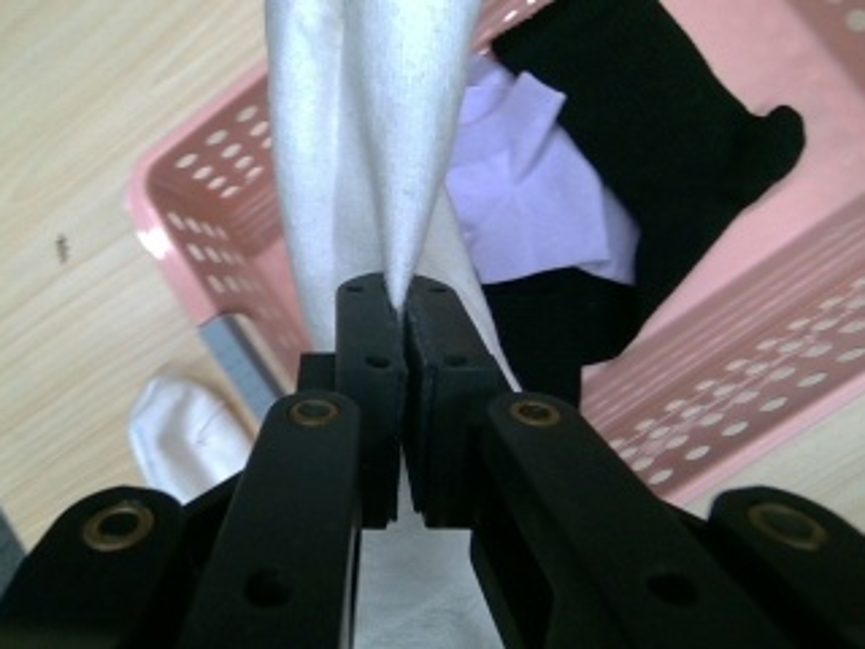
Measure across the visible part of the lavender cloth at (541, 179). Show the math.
Actual size ≈ 8.2 cm
Opposite edges: (541, 85), (541, 271)
Size in the image = 271 − 85 = 186 px
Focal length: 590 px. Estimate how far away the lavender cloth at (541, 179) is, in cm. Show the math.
Distance = focal length × actual size ÷ size in the image = 590 × 8.2 ÷ 186 = 26.0 cm
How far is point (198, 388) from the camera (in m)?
0.290
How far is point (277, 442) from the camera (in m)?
0.070
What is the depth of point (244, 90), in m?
0.219
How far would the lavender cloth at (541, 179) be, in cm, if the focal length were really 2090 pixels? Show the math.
Distance = focal length × actual size ÷ size in the image = 2090 × 8.2 ÷ 186 = 92.1 cm
